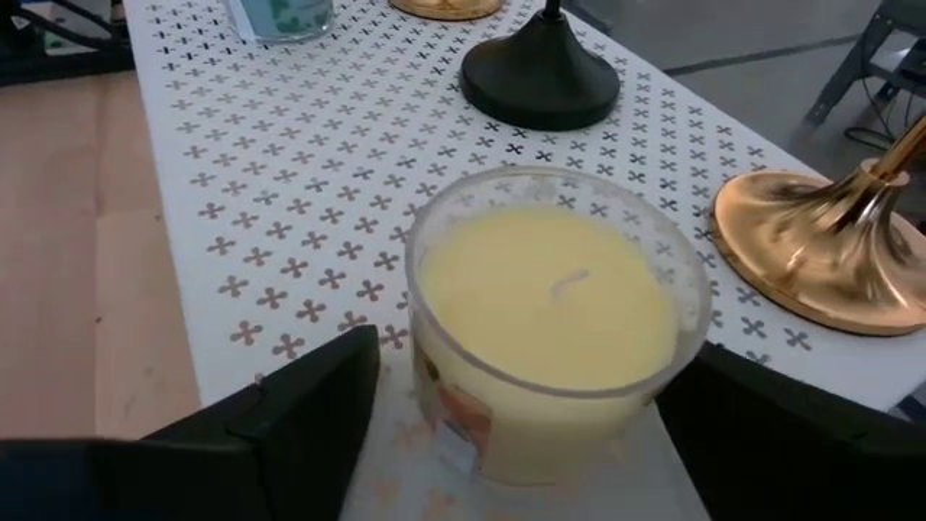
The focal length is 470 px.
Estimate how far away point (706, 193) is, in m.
0.162
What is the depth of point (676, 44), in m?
2.579
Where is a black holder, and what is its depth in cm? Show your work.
Position in the image: (540, 84)
Opposite edges: (494, 118), (584, 47)
Span in pixels = √((584 - 494)² + (118 - 47)²) = 115 px
True span ≈ 4.7 cm
Distance = focal length · true span / span in pixels = 470 · 4.7 / 115 = 19.2 cm
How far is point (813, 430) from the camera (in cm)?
6.0
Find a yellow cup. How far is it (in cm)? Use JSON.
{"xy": [547, 332], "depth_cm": 7.6}
